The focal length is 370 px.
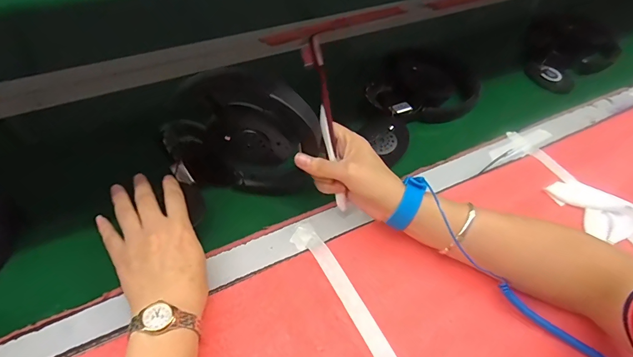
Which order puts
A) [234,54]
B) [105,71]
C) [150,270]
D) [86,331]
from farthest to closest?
[234,54]
[105,71]
[86,331]
[150,270]

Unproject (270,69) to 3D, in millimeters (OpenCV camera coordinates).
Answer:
(-71, -168, 567)

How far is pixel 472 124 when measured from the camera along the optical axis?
68.3 cm

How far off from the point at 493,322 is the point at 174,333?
0.305 metres

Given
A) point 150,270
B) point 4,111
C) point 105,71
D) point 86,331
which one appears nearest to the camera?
point 150,270

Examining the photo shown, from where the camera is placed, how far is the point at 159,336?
281mm

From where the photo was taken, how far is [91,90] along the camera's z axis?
534mm

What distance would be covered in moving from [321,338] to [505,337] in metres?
0.185

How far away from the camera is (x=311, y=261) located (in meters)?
0.392

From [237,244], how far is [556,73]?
1.996 ft

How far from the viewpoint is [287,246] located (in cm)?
40.9

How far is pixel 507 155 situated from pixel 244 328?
1.378 feet

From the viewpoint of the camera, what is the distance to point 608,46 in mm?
674

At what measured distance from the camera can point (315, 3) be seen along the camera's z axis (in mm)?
917

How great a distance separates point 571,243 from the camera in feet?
1.148

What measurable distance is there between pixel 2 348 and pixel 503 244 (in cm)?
48.1

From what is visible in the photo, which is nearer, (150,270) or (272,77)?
(150,270)

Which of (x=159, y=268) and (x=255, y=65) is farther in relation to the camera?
(x=255, y=65)

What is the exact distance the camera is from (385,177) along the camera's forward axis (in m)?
0.370

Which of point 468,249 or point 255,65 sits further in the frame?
point 255,65

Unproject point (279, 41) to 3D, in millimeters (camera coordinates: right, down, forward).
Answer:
(-64, -235, 632)

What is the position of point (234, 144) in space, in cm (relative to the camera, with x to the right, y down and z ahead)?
(-8.6, -3.6, 38.4)

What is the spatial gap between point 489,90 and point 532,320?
416 mm
